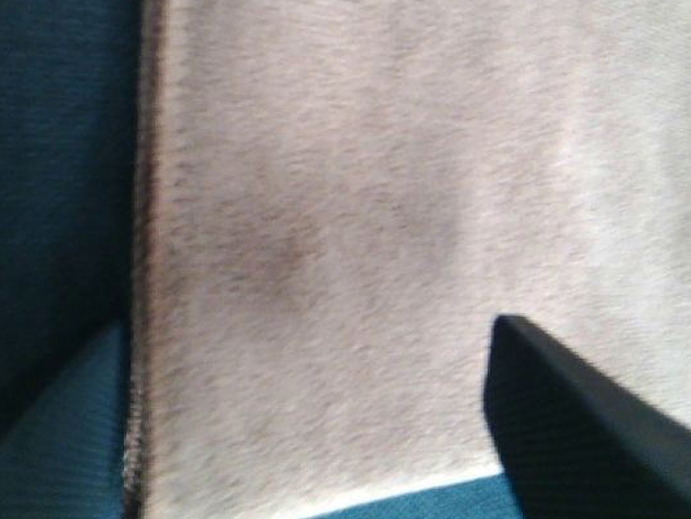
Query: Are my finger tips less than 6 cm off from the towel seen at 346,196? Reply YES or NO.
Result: YES
